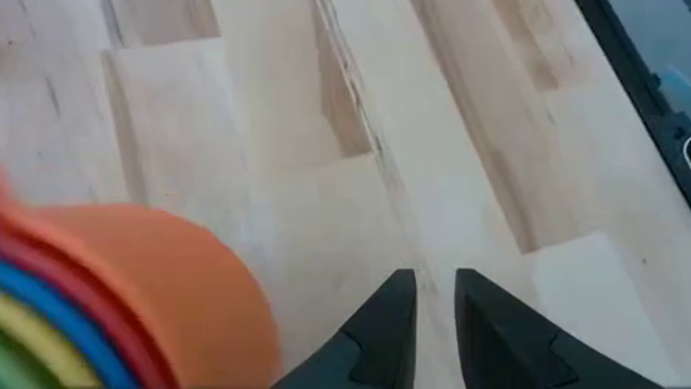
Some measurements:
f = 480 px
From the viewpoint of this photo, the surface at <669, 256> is 7.7 in away.
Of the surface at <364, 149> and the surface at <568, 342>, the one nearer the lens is the surface at <568, 342>.
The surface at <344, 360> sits 2.6 in from the camera.
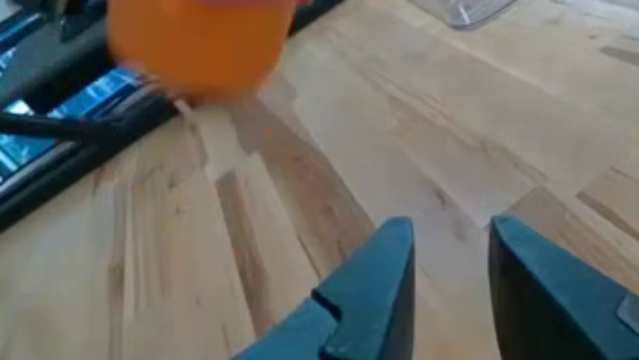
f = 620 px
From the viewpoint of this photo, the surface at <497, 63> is 16.7 in away.
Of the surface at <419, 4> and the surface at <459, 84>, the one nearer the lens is the surface at <459, 84>.
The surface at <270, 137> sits 21.3 in from the camera.
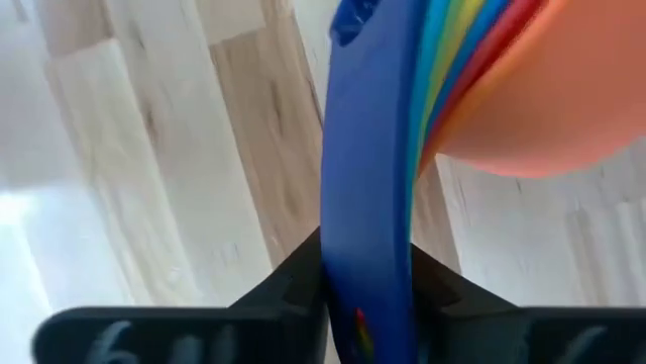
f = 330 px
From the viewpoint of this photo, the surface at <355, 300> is 2.9 in away.
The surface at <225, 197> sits 6.4 in from the camera.
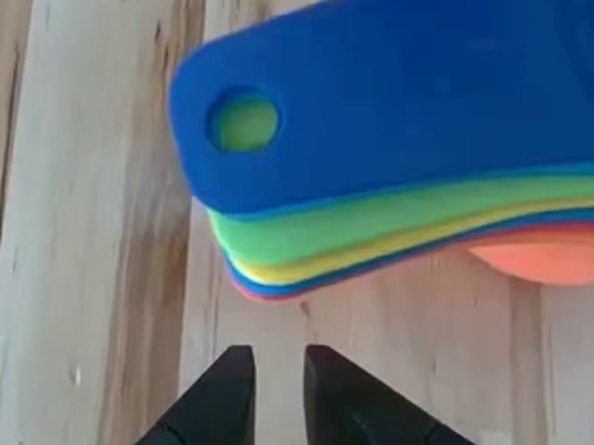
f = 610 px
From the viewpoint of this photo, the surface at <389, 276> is 6.4 in away.
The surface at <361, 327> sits 6.2 in from the camera.
